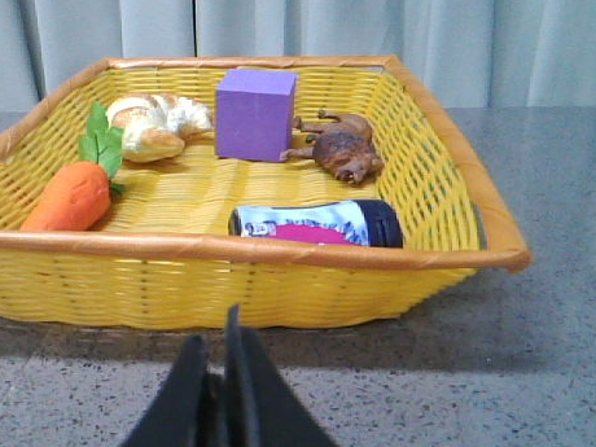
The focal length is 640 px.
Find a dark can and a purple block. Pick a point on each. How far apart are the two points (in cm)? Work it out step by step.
Dark can: at (359, 222), depth ≈ 30.1 cm
Purple block: at (255, 99), depth ≈ 50.0 cm
Gap across the image ≈ 9.8 cm
Depth gap = 50.0 - 30.1 = 19.9 cm
Straight-line distance = sqrt(gap across the image^2 + depth gap^2) = sqrt(9.8^2 + 19.9^2) = 22.2 cm
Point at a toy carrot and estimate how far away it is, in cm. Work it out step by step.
Location: (74, 201)
Opposite edges: (61, 167), (110, 196)
Apparent size = sqrt((110 - 61)^2 + (196 - 167)^2) = 57 px
Real size ≈ 3.8 cm
Distance = focal length * real size / apparent size = 640 * 3.8 / 57 = 42.7 cm
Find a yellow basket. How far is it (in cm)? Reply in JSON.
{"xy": [160, 266], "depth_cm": 26.1}
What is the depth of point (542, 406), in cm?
25.4
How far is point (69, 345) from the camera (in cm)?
30.6
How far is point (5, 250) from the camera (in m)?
0.264
